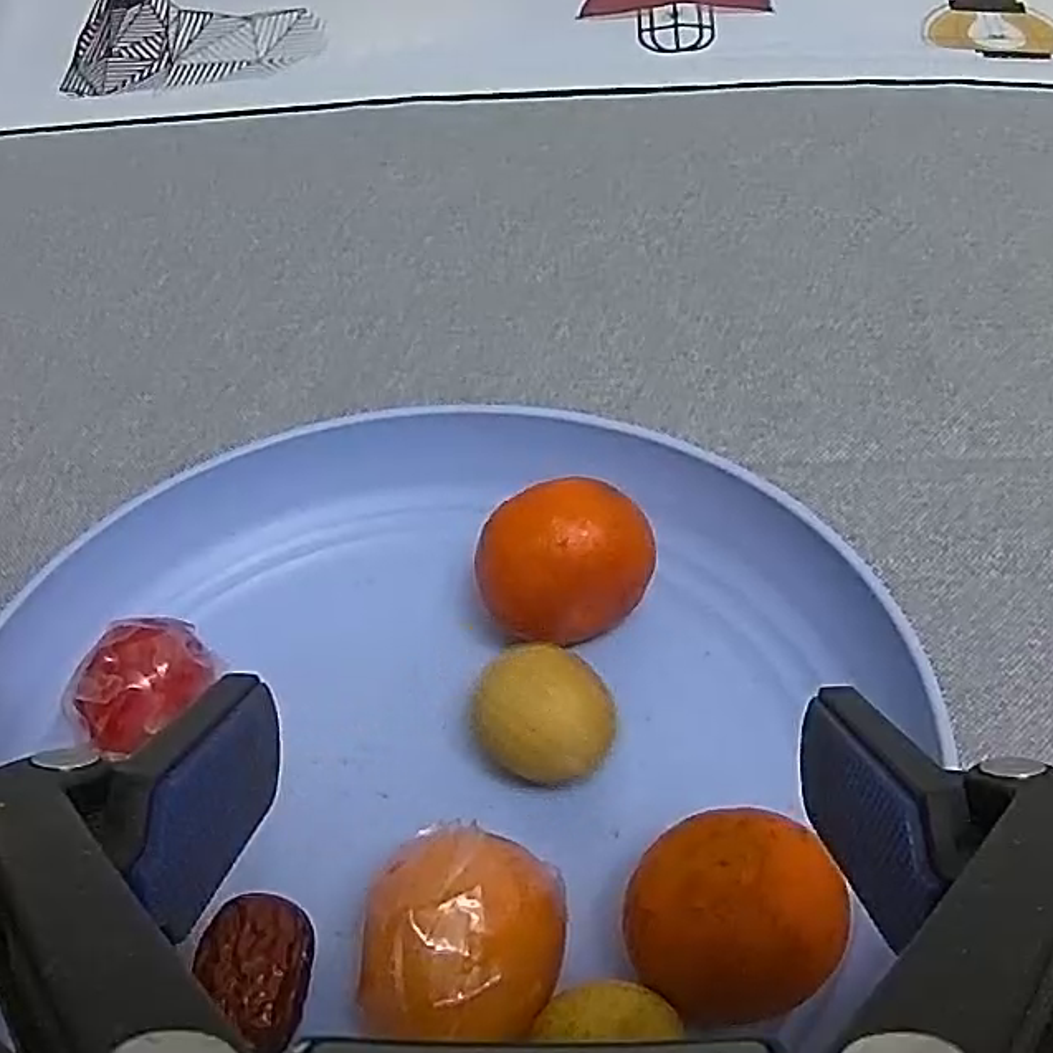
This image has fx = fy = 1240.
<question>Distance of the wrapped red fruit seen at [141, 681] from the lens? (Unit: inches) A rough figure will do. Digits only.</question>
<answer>9</answer>
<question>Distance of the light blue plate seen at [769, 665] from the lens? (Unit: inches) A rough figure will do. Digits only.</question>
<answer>10</answer>
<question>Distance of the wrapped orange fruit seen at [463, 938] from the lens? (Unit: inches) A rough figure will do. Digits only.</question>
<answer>7</answer>
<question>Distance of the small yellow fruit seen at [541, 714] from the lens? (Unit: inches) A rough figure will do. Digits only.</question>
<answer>9</answer>
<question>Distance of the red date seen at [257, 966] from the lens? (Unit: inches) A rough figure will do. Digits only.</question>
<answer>8</answer>
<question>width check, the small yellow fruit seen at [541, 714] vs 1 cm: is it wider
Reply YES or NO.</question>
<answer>YES.</answer>
